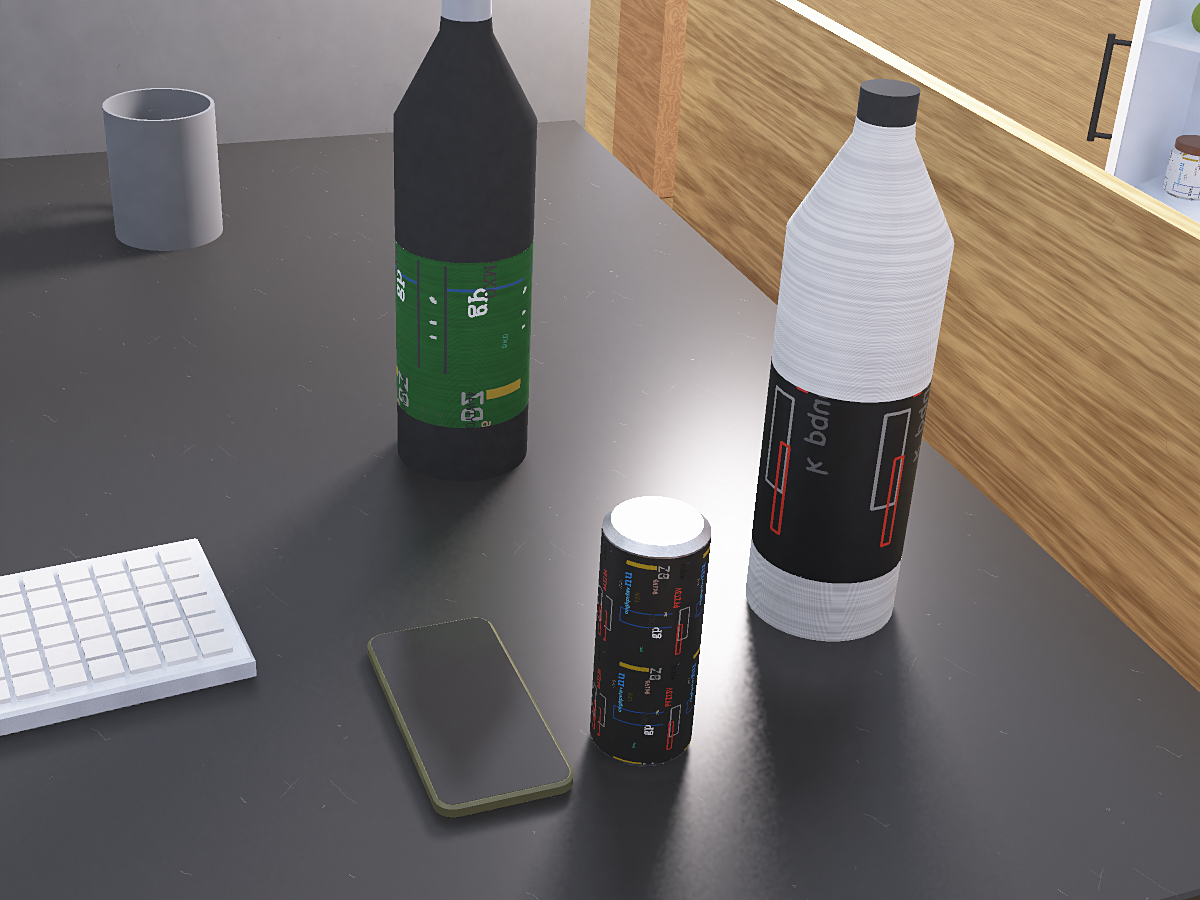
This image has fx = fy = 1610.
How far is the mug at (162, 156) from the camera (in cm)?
145.2
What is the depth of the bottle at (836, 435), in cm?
90.0
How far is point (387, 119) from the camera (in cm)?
166.6
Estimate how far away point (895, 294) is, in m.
0.820
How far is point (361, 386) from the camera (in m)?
1.172
